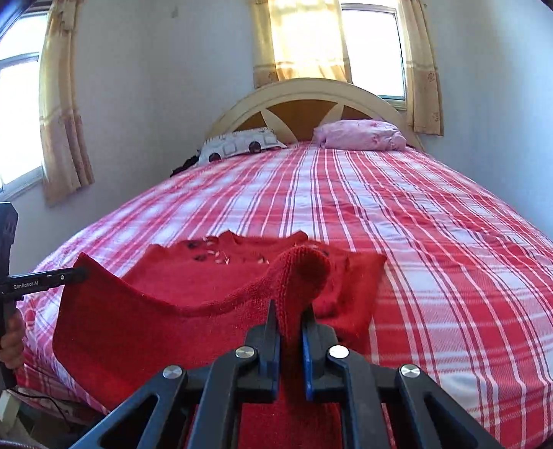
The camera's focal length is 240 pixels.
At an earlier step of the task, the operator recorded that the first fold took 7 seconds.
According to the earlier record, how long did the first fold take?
7 seconds
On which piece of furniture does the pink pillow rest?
On the bed
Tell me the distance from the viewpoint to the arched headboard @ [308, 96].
The arched headboard @ [308, 96] appears at a camera distance of 165cm.
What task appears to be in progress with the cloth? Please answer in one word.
Folding
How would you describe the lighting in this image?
The room is brightly lit by daylight entering through the windows.
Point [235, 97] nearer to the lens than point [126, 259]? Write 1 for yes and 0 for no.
0
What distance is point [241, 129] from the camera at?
The z-distance from the camera to point [241, 129] is 188cm.
